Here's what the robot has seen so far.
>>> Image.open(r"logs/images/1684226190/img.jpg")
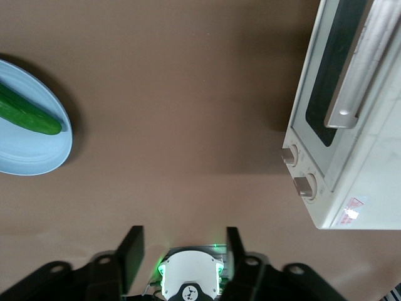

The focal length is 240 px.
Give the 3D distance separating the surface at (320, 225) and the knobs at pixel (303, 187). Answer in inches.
2.1 inches
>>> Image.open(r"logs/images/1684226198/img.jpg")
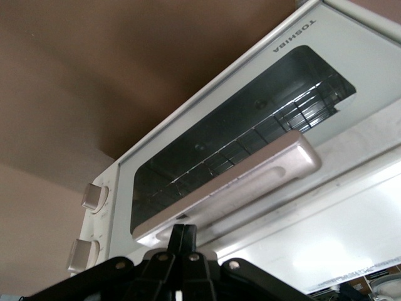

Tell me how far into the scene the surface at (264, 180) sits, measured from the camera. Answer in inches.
5.4 inches
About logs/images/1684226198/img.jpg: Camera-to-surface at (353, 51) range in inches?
6.5 inches
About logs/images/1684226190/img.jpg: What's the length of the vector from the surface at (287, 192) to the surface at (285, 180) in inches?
1.5 inches
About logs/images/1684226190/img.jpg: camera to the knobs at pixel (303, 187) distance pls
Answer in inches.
13.1 inches
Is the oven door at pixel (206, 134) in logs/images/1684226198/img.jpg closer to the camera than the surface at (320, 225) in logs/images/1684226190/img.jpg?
yes
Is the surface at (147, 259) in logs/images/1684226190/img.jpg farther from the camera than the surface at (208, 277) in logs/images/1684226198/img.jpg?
yes
